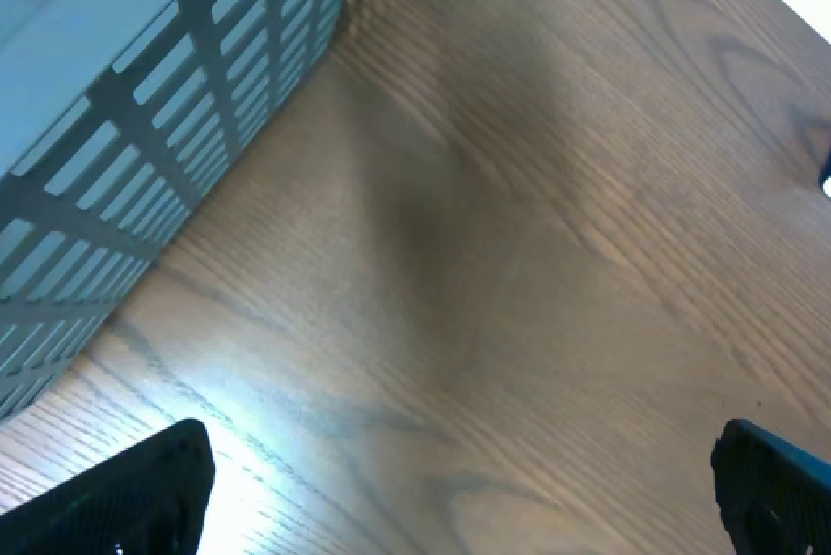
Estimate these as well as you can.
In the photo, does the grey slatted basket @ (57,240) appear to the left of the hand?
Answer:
yes
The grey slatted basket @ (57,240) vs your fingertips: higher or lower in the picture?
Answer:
higher
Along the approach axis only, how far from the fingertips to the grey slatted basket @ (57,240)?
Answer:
9.9 cm
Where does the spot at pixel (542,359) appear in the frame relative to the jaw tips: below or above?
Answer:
above
